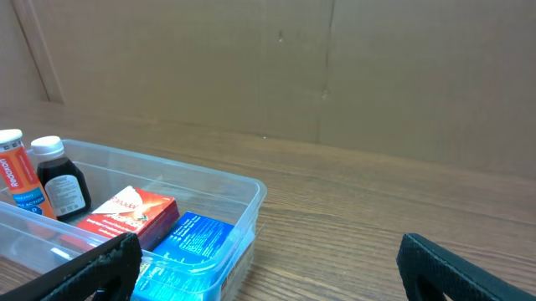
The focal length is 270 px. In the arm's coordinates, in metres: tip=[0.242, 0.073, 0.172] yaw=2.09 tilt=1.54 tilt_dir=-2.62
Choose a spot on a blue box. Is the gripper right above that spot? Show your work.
Blue box: at (193, 242)
Spot straight below the gripper: below the picture
Gap right in the picture ≈ -0.074 m
Gap up in the picture ≈ 0.152 m
Picture right, in the arm's axes = (cos(yaw), sin(yaw)) = (cos(2.09), sin(2.09)) = (-0.496, 0.868)
Picture up, in the arm's axes = (-sin(yaw), cos(yaw)) = (-0.868, -0.496)
Move = gap right × picture right + gap up × picture up = -0.074 × (-0.496, 0.868) + 0.152 × (-0.868, -0.496) = (-0.095, -0.140) m
Goal = tip + move = (0.242, 0.073) + (-0.095, -0.140) = (0.147, -0.067) m
Distance to move = √((-0.095)² + (-0.140)²) = 0.169 m
Lined up (within 0.02 m)? 0.169 ≥ 0.02, so no
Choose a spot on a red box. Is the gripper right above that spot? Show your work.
Red box: at (130, 213)
Spot straight below the gripper: below the picture
Gap right in the picture ≈ -0.138 m
Gap up in the picture ≈ 0.152 m
Picture right, in the arm's axes = (cos(yaw), sin(yaw)) = (cos(2.09), sin(2.09)) = (-0.496, 0.868)
Picture up, in the arm's axes = (-sin(yaw), cos(yaw)) = (-0.868, -0.496)
Move = gap right × picture right + gap up × picture up = -0.138 × (-0.496, 0.868) + 0.152 × (-0.868, -0.496) = (-0.063, -0.195) m
Goal = tip + move = (0.242, 0.073) + (-0.063, -0.195) = (0.179, -0.122) m
Distance to move = √((-0.063)² + (-0.195)²) = 0.205 m
Lined up (within 0.02 m)? 0.205 ≥ 0.02, so no
